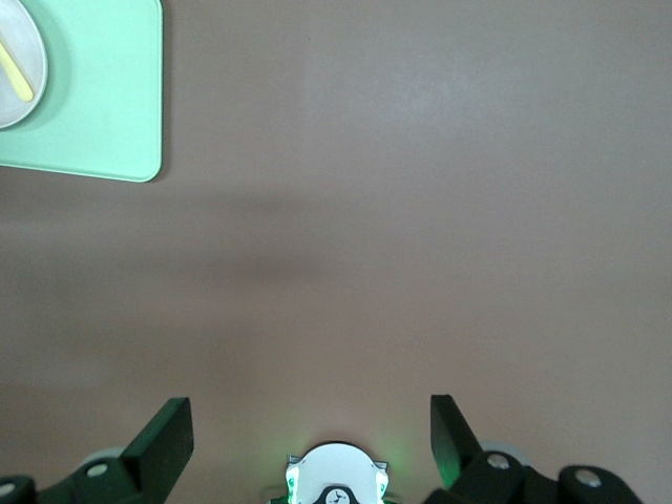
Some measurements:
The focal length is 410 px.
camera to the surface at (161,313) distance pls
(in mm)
670

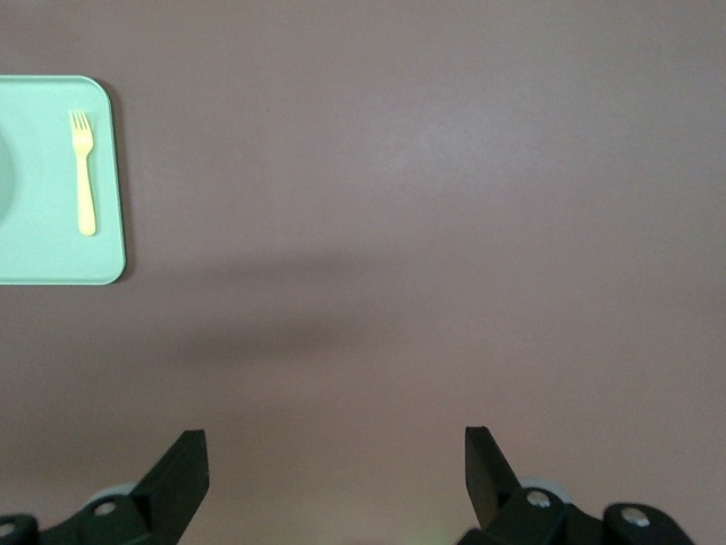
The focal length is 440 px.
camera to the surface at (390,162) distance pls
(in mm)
559

